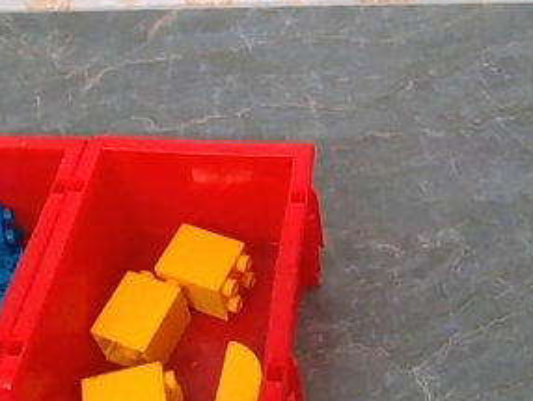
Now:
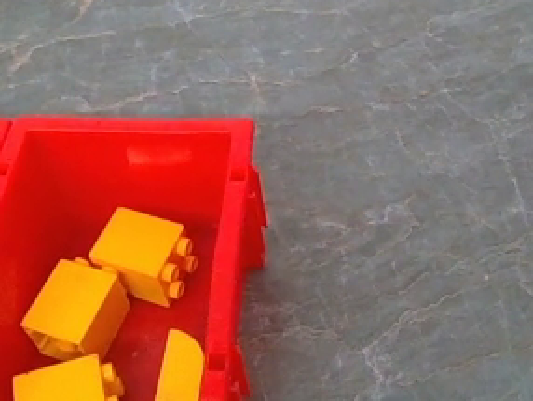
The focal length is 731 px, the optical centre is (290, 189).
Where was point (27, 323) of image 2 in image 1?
[95, 330]
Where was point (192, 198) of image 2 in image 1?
[253, 217]
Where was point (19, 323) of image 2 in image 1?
[89, 330]
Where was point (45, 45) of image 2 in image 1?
[115, 68]
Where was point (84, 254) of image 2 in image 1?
[150, 267]
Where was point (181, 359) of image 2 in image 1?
[239, 369]
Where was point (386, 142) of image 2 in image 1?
[440, 168]
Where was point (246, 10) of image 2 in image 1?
[307, 37]
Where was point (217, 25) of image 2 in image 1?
[278, 51]
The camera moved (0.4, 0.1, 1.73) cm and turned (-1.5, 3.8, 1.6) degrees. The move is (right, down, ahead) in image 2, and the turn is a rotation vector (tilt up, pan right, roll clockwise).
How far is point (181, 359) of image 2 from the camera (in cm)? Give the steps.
Same point in image 1: (239, 369)
Lens distortion: small
Without the rotation = (239, 369) rotated by (1.5, -3.8, -1.6) degrees = (195, 352)
Shift in x = 195 − 181 = 14 px
Pixels from centre = 195 − 290 = -95 px
Depth = (focal length × move right − pixels from centre × move ahead) / shift = (731 × 0.4 − (-95) × 1.73) / 14 = (292.4 − (-164.35)) / 14 = 456.75 / 14 = 32.6 cm
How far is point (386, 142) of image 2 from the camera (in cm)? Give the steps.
Same point in image 1: (440, 168)
Lens distortion: small
Without the rotation = (440, 168) rotated by (1.5, -3.8, -1.6) degrees = (389, 146)
Shift in y = 146 − 142 = 4 px, too small to triangulate
Depth by eye ≈ 43.4 cm
